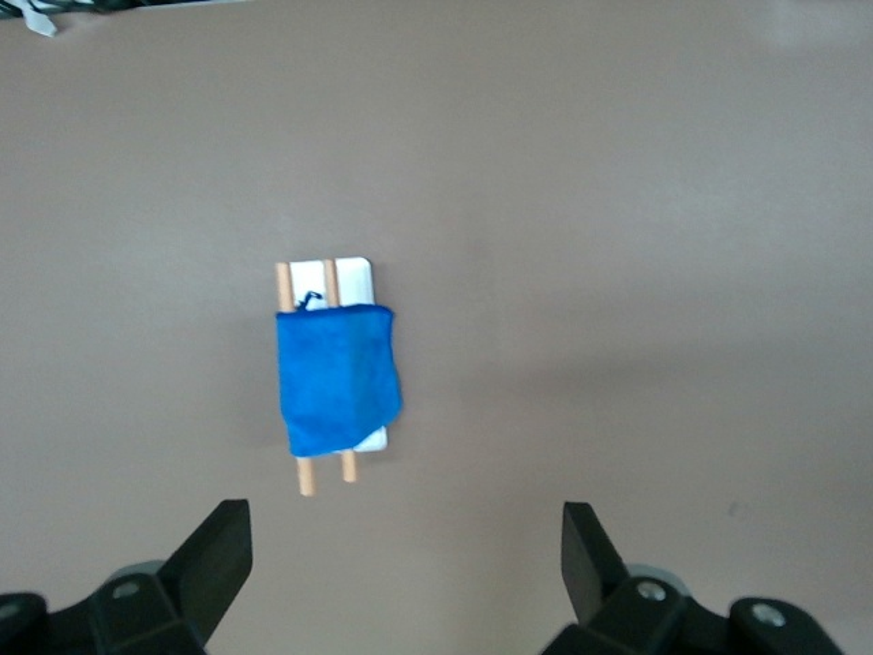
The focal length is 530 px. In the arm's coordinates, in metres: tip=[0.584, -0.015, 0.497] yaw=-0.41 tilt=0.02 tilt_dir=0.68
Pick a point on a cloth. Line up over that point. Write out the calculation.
Cloth: pixel (337, 374)
Spot straight below the gripper: (430, 354)
Offset right in the image: about -0.094 m
Offset up in the image: about -0.006 m
Image right, in the arm's axes = (cos(yaw), sin(yaw)) = (cos(-0.41), sin(-0.41)) = (0.917, -0.399)
Image up, in the arm's axes = (-sin(yaw), cos(yaw)) = (0.399, 0.917)
Move = offset right * image right + offset up * image up = -0.094 * (0.917, -0.399) + (-0.006) * (0.399, 0.917) = (-0.089, 0.032) m
Target = tip + move = (0.584, -0.015) + (-0.089, 0.032) = (0.495, 0.017) m
Distance to move = sqrt((-0.089)^2 + 0.032^2) = 0.095 m
Lined up before moving (within 0.02 m)? 0.095 >= 0.02, so no
